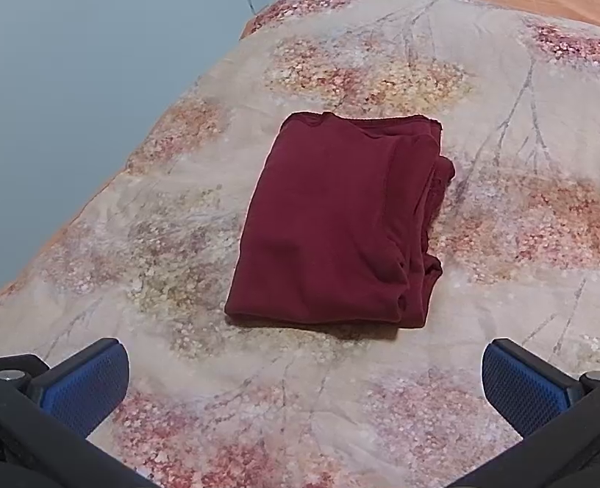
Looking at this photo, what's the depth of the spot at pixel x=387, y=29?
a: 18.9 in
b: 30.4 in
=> b: 30.4 in
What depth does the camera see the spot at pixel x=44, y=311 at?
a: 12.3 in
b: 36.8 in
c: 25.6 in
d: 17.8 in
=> c: 25.6 in
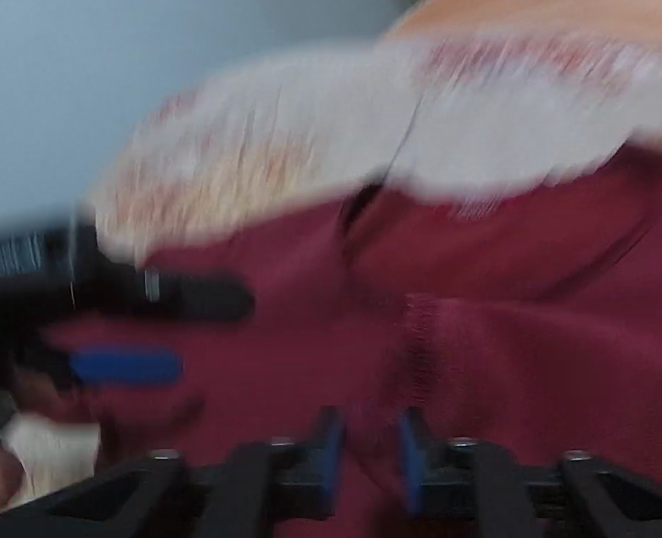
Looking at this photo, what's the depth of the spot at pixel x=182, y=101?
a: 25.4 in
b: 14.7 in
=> a: 25.4 in
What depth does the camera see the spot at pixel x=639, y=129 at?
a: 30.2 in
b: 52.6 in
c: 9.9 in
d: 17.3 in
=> c: 9.9 in
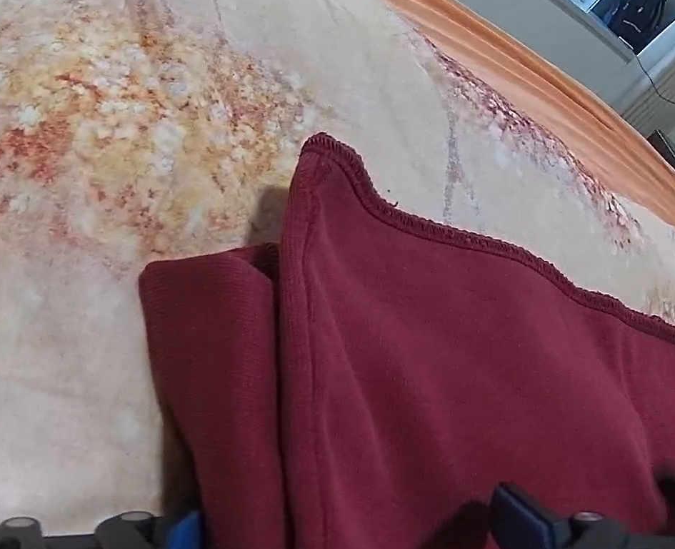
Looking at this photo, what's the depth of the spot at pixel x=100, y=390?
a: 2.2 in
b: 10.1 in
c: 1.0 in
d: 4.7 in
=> d: 4.7 in
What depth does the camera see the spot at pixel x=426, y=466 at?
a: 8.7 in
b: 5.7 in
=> b: 5.7 in
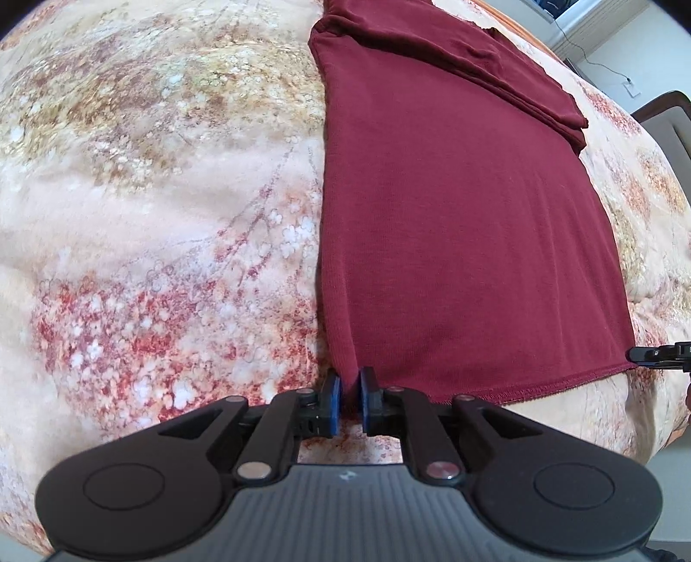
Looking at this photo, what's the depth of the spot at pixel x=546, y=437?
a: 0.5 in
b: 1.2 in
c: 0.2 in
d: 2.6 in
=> d: 2.6 in
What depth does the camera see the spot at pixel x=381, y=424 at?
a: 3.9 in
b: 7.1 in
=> a: 3.9 in
